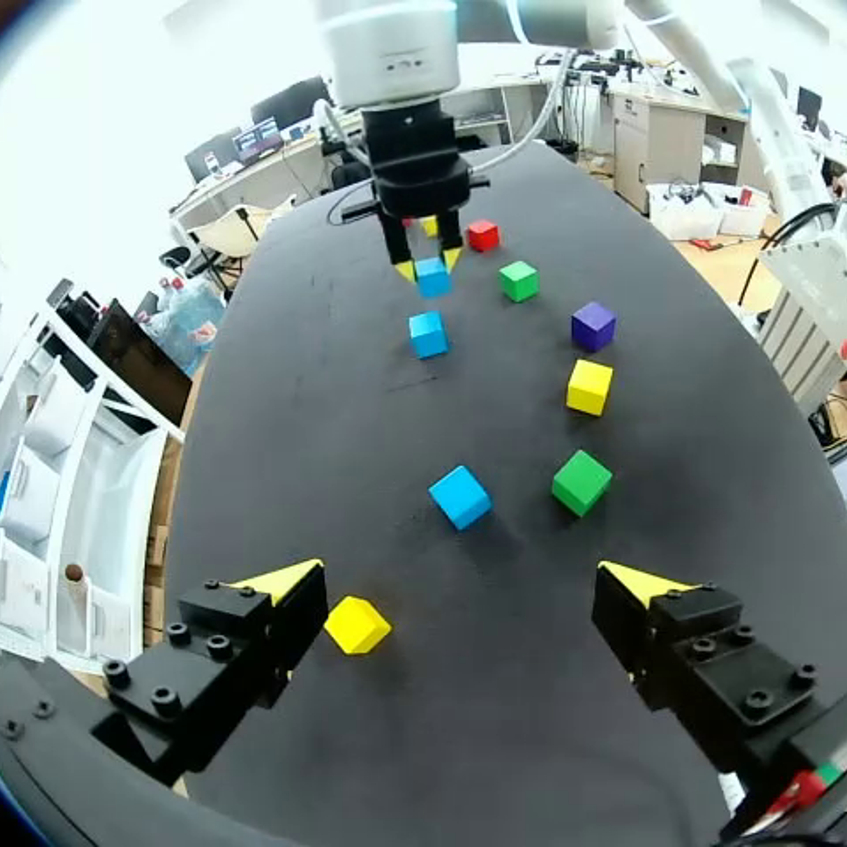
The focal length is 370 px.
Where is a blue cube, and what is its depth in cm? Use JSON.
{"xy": [463, 498], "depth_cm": 25.4}
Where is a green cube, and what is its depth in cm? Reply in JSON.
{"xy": [579, 484], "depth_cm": 24.2}
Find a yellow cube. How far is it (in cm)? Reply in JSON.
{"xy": [588, 389], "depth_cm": 27.7}
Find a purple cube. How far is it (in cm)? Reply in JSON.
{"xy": [592, 325], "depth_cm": 30.8}
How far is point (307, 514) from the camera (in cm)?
30.4
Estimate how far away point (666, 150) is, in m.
1.322
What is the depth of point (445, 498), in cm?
25.6
